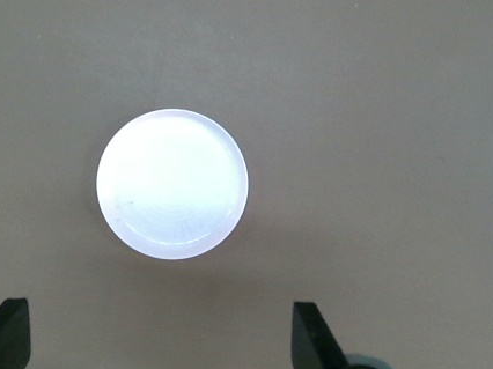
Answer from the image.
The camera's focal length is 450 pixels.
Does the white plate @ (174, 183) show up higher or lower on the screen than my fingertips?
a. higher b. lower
a. higher
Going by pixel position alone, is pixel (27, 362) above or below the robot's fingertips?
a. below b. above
a. below
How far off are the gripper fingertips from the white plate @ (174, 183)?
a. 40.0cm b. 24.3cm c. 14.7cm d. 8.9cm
a. 40.0cm
